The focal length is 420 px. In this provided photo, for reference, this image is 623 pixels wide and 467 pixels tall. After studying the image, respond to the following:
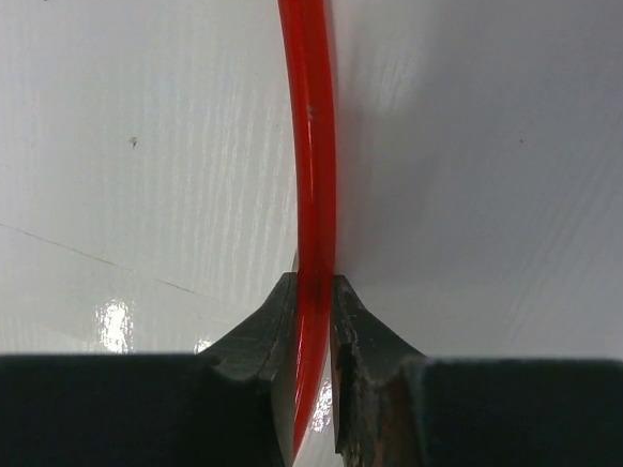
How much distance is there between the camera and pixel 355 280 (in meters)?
0.150

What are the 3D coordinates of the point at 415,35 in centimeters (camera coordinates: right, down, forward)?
(3.0, -5.6, 11.8)

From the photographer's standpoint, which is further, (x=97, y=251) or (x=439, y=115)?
(x=97, y=251)

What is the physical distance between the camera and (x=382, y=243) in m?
0.142

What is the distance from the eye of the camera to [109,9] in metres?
0.140

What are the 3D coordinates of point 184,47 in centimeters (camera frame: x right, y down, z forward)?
(-4.2, -6.1, 13.7)

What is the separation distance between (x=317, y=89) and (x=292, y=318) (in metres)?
0.067

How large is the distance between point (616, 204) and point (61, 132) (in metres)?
0.193

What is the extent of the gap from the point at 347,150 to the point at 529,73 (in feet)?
0.183

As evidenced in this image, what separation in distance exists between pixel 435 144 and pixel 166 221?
103 mm

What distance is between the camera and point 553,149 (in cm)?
11.8

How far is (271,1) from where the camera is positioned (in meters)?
0.125

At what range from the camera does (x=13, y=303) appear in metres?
0.205

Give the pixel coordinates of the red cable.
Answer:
(309, 131)

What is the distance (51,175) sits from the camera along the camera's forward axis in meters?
0.171

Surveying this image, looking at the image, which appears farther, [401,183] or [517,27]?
[401,183]

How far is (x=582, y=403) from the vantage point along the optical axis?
0.032 m

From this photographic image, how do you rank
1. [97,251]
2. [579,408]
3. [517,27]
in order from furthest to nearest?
[97,251], [517,27], [579,408]
